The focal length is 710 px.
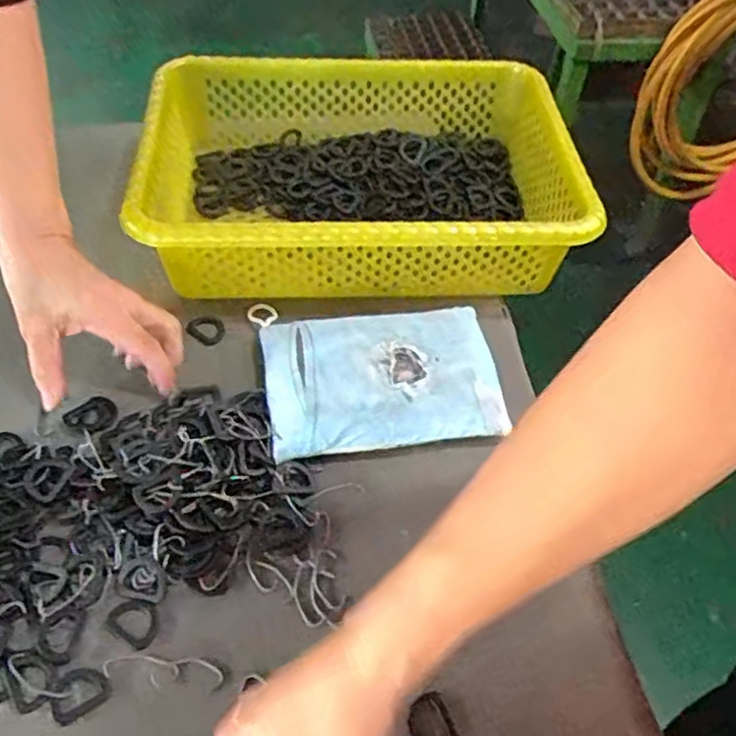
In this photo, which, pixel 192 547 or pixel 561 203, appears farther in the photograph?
pixel 561 203

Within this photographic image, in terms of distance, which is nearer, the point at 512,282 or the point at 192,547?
the point at 192,547

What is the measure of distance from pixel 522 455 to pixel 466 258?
288 mm

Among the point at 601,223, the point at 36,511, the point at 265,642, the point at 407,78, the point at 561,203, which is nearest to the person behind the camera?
the point at 265,642

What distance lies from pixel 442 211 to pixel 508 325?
0.430ft

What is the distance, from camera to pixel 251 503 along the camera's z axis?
0.445 metres

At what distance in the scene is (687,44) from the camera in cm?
121.4

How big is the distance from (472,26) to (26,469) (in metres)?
1.848

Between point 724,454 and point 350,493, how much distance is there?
0.245 m

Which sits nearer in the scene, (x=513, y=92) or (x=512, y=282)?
(x=512, y=282)

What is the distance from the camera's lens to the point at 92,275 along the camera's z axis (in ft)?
1.639

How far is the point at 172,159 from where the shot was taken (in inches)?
26.38

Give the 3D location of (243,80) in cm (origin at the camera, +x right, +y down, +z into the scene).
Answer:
(-11.7, -27.0, 66.6)

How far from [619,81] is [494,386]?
4.107 ft

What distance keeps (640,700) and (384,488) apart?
0.617 ft

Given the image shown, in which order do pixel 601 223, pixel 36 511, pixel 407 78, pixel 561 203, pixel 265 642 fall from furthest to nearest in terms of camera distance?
pixel 407 78 → pixel 561 203 → pixel 601 223 → pixel 36 511 → pixel 265 642

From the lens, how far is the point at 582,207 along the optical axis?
0.557m

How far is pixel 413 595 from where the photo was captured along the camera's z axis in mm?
283

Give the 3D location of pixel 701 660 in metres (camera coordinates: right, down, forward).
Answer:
(0.220, 0.194, 0.470)

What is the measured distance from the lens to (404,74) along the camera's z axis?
0.679 meters

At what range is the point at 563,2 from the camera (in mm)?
1234

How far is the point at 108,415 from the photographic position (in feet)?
1.618

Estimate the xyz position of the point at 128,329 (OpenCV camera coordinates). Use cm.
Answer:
(-16.4, -2.7, 48.6)
